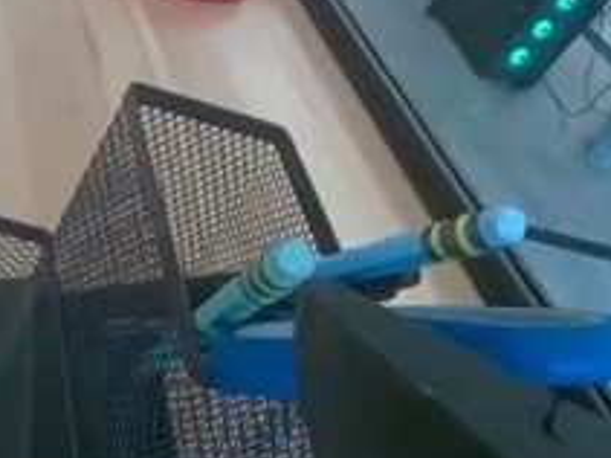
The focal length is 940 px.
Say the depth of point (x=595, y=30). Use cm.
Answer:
393.5
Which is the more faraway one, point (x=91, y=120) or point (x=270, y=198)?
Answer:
point (x=91, y=120)
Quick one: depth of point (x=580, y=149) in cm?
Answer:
365.9
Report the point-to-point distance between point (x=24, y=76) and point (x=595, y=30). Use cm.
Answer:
377.3
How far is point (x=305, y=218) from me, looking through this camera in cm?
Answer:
27.3
